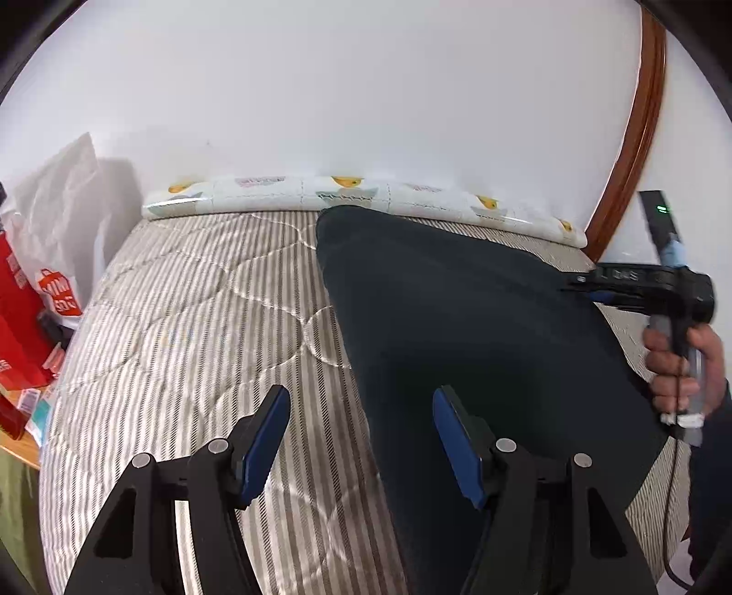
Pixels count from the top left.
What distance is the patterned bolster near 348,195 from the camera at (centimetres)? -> ~36.0 cm
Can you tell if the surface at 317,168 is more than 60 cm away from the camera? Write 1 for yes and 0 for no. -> 0
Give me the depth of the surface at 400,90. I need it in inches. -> ~11.9 in
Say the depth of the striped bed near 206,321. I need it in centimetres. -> ~22.0 cm
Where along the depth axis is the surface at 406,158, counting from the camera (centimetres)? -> ~38.2 cm
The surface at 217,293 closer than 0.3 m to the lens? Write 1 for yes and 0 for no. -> 1
